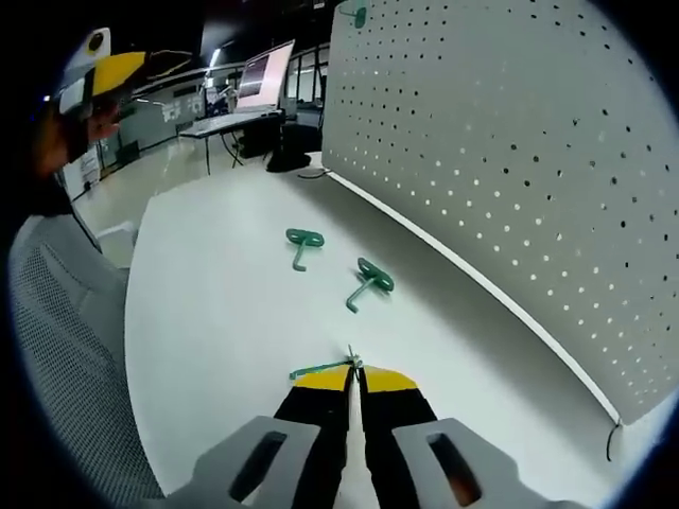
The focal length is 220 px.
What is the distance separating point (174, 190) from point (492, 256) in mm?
589

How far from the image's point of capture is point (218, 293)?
0.188m

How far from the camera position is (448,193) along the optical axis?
0.231m

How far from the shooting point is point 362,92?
26.8 cm

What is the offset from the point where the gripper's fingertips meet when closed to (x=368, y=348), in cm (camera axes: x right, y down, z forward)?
(0.1, 1.4, 3.9)

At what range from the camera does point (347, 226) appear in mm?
291

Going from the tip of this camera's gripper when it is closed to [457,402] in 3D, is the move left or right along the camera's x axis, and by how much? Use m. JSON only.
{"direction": "right", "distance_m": 0.068}

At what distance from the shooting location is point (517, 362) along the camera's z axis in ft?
0.507

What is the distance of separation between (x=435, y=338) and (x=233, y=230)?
0.267m

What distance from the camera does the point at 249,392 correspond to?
0.127m

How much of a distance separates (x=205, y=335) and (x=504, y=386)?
261mm

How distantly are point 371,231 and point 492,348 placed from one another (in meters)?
0.199

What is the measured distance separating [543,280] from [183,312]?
352 mm

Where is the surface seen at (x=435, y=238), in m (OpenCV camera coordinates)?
(0.104, -0.028, 0.269)

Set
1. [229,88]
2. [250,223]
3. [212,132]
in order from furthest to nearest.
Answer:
1. [229,88]
2. [212,132]
3. [250,223]

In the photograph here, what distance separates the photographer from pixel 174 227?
0.262 metres

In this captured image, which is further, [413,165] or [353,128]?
[353,128]

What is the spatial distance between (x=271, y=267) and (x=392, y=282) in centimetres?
12.3

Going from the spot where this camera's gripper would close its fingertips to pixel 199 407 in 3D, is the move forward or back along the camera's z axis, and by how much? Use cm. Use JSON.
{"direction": "back", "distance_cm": 2.1}

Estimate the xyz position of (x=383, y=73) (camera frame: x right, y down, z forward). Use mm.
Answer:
(41, -251, 222)

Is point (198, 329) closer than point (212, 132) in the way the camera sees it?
Yes

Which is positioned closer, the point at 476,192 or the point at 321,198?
the point at 476,192

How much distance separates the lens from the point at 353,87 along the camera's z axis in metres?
0.279

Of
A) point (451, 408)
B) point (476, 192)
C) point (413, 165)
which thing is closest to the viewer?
point (451, 408)

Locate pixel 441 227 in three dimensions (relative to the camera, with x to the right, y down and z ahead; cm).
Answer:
(10.8, -4.0, 25.6)

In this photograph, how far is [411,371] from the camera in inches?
6.01

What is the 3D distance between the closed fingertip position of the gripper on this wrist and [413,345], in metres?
0.059
